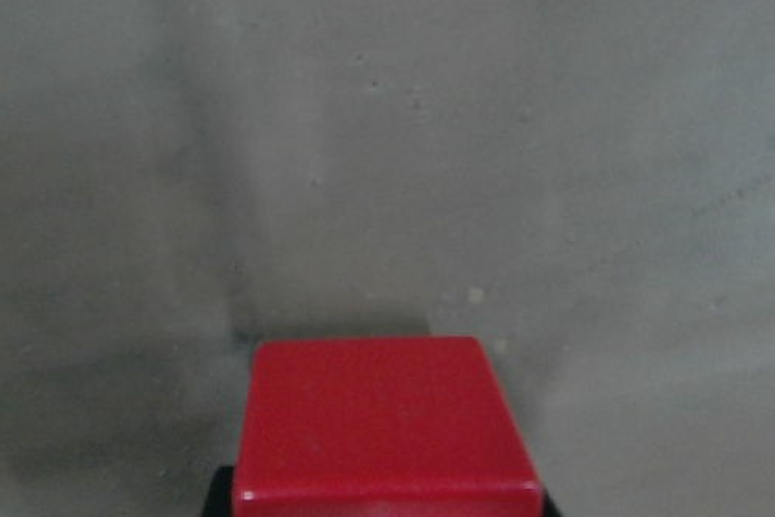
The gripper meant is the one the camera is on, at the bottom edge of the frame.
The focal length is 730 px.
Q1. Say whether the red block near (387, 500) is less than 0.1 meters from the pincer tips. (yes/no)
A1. Yes.

